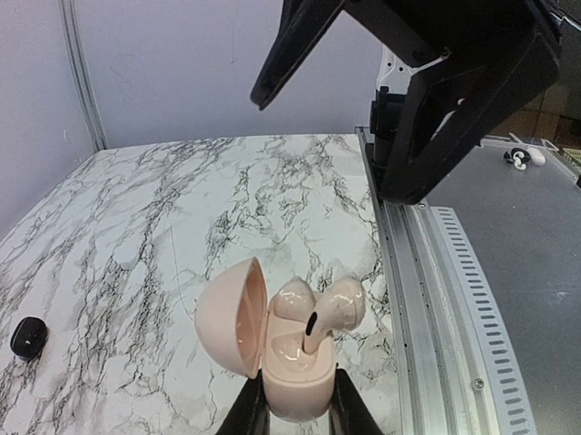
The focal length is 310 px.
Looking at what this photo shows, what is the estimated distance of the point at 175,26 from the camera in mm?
575

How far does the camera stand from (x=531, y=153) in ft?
1.82

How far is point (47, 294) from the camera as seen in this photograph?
31.7cm

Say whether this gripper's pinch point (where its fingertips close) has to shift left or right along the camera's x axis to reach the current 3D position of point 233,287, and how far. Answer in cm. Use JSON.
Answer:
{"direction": "left", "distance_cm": 1.8}

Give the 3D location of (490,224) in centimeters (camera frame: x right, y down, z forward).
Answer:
(28.7, 0.1, 39.1)

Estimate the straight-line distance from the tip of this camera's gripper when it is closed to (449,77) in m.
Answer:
0.12

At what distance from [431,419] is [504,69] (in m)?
0.25

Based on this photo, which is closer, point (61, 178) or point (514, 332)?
point (514, 332)

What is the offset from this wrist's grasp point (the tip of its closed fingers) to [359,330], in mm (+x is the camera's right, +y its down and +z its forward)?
(60, 48, 182)

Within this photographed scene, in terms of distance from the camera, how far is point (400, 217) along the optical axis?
41.5 centimetres

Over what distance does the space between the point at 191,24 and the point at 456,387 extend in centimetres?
79.4

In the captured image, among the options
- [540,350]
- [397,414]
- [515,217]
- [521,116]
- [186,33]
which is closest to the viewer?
[397,414]

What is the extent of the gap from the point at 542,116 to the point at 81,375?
3174mm

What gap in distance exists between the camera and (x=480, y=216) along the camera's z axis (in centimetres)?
40.7

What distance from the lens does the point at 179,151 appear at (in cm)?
64.4

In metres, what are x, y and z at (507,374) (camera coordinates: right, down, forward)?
(0.199, 0.142, 0.216)

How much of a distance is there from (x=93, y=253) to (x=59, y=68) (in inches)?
22.84

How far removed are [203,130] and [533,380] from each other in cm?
80.4

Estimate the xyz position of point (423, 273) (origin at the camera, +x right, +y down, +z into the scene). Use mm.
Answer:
(147, 57, 329)

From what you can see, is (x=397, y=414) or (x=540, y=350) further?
(x=540, y=350)

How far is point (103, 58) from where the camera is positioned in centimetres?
61.8

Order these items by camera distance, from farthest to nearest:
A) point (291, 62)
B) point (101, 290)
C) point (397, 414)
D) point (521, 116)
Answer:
point (521, 116), point (101, 290), point (397, 414), point (291, 62)

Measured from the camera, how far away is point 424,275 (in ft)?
1.07

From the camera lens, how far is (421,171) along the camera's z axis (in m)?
0.08

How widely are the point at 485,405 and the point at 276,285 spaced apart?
24.2 centimetres

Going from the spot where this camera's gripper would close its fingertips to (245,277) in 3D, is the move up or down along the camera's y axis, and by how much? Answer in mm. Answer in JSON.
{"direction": "up", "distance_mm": 37}

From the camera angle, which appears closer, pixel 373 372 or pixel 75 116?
pixel 373 372
